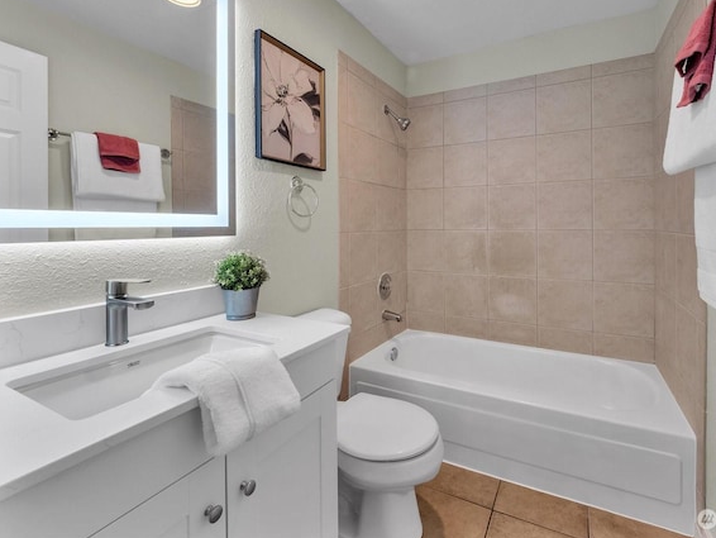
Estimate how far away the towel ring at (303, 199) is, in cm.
174.1
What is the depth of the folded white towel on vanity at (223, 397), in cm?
76.6
